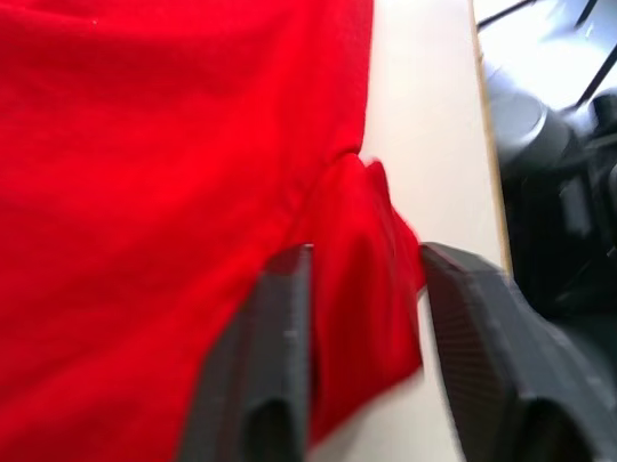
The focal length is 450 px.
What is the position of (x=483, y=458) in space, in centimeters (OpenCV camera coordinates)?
(2.6, 3.3, 6.6)

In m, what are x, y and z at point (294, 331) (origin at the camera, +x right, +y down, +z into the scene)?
(-0.002, 0.016, 0.070)

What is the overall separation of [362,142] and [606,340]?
0.278 m

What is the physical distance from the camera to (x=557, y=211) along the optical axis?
0.371 m

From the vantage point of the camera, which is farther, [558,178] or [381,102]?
[558,178]

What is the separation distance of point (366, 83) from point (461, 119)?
0.044m

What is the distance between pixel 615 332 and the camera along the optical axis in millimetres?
324

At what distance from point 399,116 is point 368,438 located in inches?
4.53

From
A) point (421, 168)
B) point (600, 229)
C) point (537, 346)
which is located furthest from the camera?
point (600, 229)

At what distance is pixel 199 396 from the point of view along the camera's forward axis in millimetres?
64

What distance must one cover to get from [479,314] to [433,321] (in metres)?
0.019

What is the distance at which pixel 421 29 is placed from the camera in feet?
0.642

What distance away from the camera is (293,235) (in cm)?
11.1

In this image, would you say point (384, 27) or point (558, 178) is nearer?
point (384, 27)

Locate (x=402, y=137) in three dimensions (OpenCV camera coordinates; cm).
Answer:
(3.5, -3.4, 16.4)

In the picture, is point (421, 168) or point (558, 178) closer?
point (421, 168)

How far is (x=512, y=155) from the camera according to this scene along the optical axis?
1.380 feet

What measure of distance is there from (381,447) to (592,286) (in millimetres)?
306

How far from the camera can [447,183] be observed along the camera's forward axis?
0.530ft

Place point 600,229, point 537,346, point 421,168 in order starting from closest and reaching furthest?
point 537,346, point 421,168, point 600,229

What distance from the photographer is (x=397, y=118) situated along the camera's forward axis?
0.548ft

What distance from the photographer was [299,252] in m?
0.086
